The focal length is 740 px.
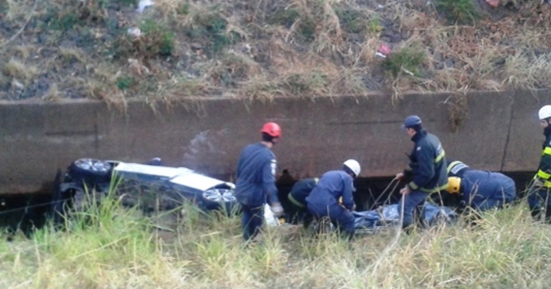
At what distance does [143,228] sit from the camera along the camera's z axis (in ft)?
22.7

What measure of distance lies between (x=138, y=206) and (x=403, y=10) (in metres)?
5.27

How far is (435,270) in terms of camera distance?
482 cm

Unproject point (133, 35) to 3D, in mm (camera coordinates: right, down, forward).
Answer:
(-1911, -1470, 10058)

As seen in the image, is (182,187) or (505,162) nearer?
(182,187)

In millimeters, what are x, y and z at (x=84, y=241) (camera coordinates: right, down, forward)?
(-1508, 768, 5986)

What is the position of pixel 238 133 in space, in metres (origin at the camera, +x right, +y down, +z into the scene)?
(-0.48, -0.15, 9.71)

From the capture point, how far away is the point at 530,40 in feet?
35.3

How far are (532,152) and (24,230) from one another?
6.71m

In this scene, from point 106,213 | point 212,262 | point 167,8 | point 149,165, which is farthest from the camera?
point 167,8

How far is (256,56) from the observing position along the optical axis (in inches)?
406

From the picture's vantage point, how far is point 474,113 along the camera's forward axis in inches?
396

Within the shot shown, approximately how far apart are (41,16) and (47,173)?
232 centimetres

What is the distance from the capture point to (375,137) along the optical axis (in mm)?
9901

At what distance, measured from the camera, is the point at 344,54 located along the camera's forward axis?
10.4m

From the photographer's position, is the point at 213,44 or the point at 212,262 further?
the point at 213,44

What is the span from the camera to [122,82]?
9.58 m

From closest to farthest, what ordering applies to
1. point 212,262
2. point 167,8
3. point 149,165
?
1. point 212,262
2. point 149,165
3. point 167,8

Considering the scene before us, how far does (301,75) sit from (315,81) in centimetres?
22

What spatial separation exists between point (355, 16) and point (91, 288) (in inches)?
280

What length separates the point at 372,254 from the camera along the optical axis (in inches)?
233

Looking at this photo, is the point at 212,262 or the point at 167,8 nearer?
the point at 212,262

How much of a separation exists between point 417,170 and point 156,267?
366cm
